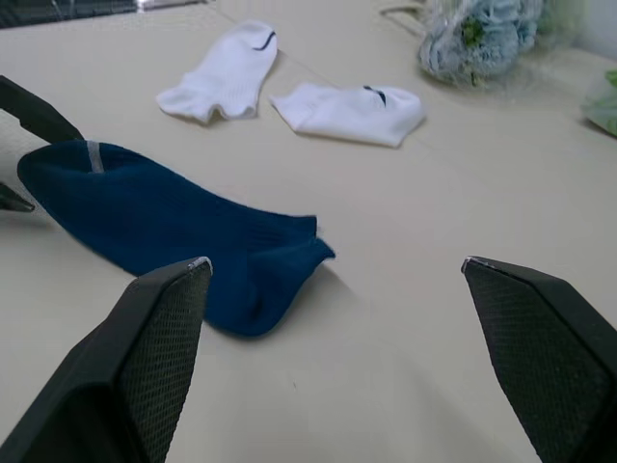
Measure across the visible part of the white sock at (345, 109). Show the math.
Physical size ≈ 14.9 cm
Opposite edges: (270, 98), (419, 121)
Size in pixels = √((419 - 270)² + (121 - 98)²) = 151 px
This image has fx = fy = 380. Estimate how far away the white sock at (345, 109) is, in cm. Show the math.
Distance from the camera = focal length · physical size / size in pixels = 380 · 14.9 / 151 = 37.5 cm
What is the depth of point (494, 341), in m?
0.089
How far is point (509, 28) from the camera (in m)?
0.389
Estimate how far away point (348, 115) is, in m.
0.348
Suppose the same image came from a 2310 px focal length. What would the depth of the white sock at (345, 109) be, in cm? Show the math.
Distance from the camera = focal length · physical size / size in pixels = 2310 · 14.9 / 151 = 227.9 cm
